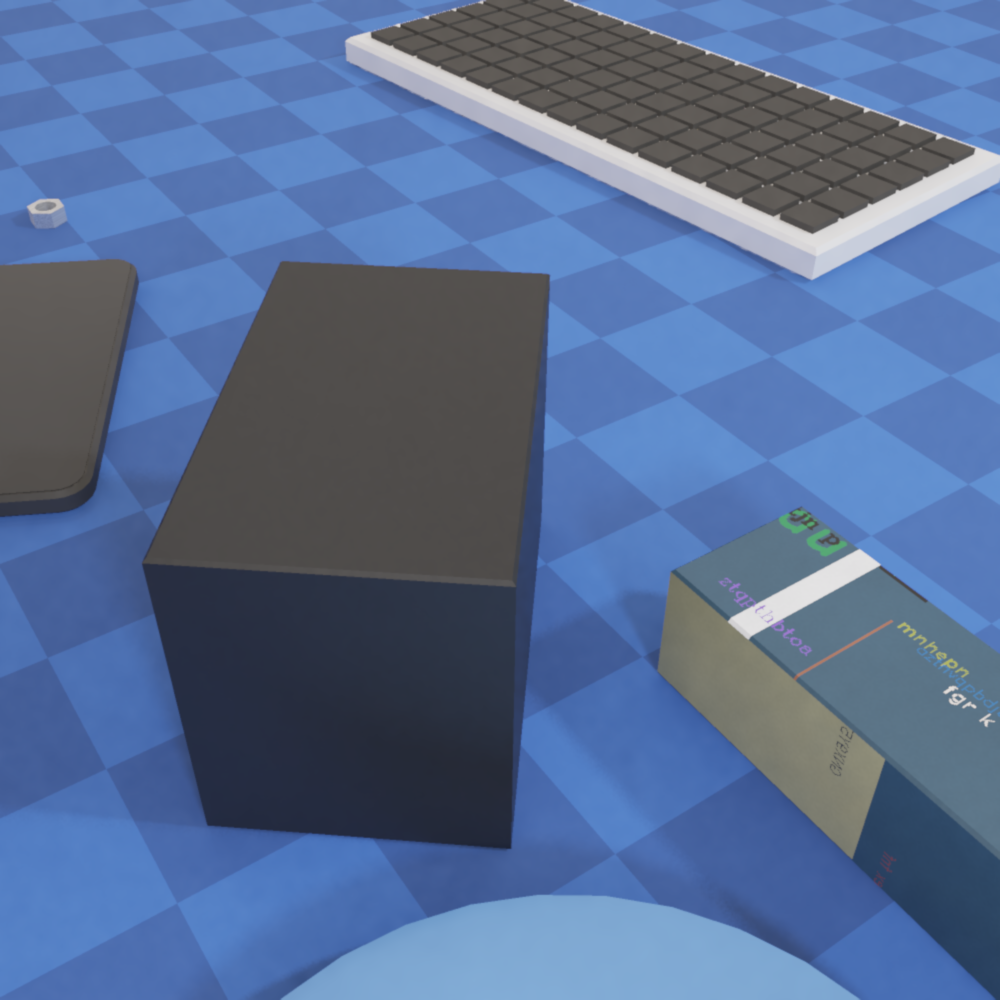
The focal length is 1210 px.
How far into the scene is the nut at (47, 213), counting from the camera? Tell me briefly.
That's 48.8 cm.
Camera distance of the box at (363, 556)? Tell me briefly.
Maybe 22.2 cm.
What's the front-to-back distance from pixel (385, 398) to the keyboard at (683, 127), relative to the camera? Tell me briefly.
27.2 cm farther.
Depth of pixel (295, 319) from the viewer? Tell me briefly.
Its depth is about 28.5 cm.
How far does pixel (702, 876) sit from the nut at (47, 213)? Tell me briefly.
That's roughly 37.4 cm.
